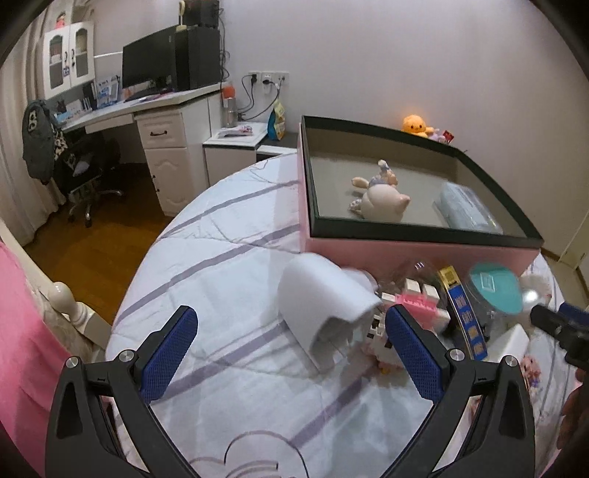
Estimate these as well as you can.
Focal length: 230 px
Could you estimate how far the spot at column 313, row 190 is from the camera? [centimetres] 14.3 cm.
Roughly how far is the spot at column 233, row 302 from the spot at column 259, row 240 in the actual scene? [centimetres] 6.1 cm.
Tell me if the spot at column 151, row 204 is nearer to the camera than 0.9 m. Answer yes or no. No.
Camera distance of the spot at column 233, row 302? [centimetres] 14.2 cm.
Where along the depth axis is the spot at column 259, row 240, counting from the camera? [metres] 0.185 m.
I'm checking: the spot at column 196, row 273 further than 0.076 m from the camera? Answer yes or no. Yes.
